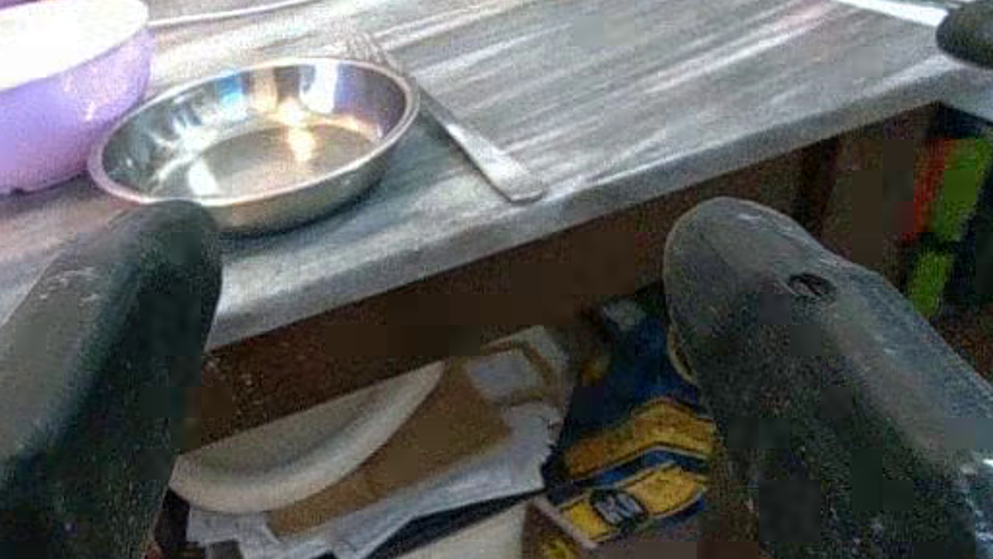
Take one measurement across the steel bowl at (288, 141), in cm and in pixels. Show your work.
Actual size ≈ 12.9 cm
Edge pixels: (103, 188), (417, 110)
Size in the image = sqrt((417 - 103)^2 + (188 - 110)^2) = 324 px
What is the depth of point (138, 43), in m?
0.357
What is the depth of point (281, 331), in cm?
29.1
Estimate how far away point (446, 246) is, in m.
0.303
